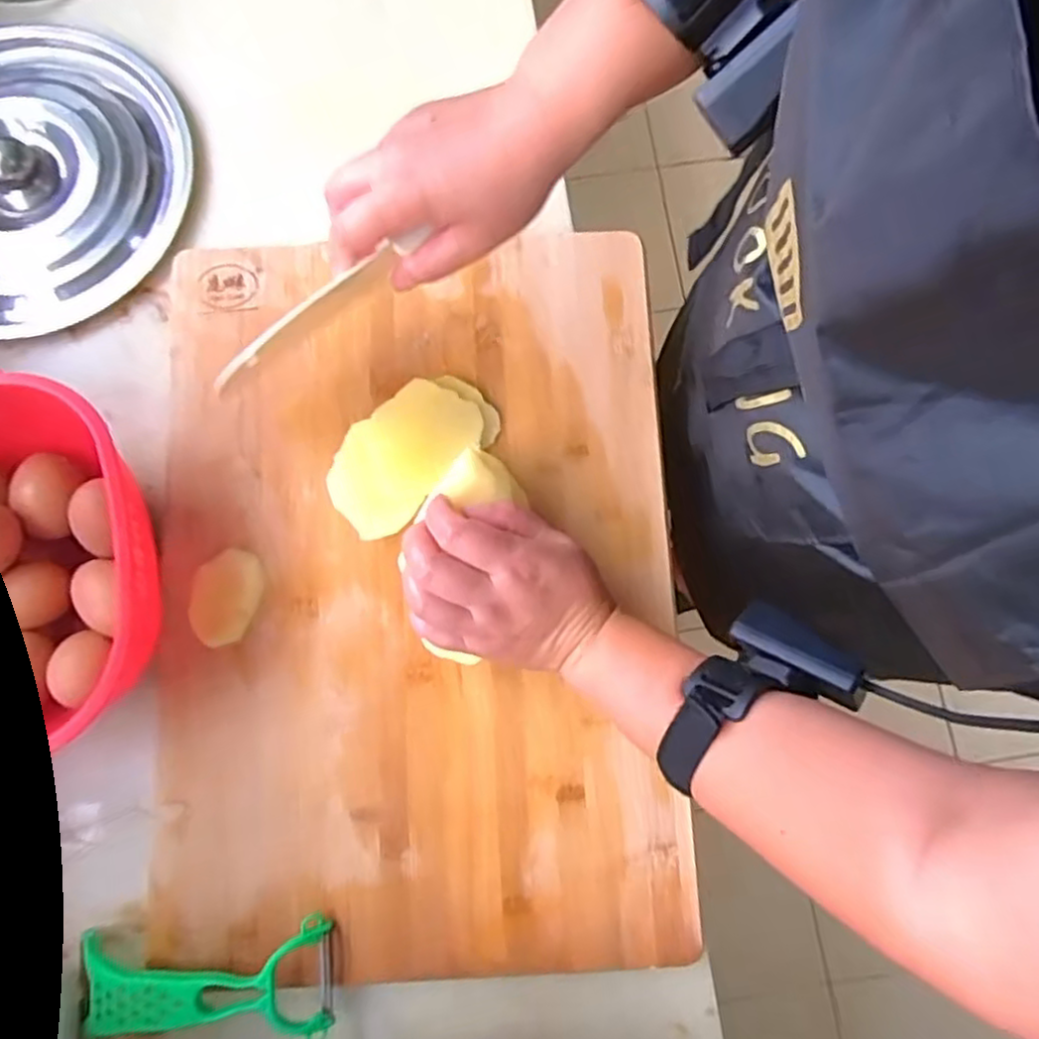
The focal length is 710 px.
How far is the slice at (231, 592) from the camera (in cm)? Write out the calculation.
Edge pixels: (227, 549), (227, 646)
Real size ≈ 6.4 cm
Size in the image = 646 − 549 = 97 px
Depth = focal length × real size ÷ size in the image = 710 × 6.4 ÷ 97 = 46.8 cm
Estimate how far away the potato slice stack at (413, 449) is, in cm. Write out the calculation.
Edge pixels: (340, 515), (471, 385)
Real size ≈ 12.1 cm
Size in the image = √((471 − 340)² + (515 − 385)²) = 185 px
Depth = focal length × real size ÷ size in the image = 710 × 12.1 ÷ 185 = 46.4 cm
